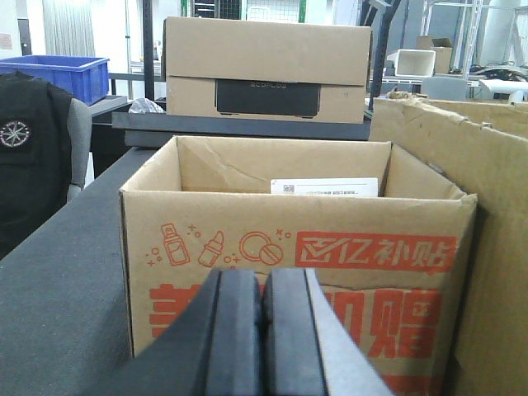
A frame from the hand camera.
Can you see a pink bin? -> Nope
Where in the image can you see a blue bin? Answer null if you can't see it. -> [65, 74]
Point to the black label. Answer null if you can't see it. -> [267, 99]
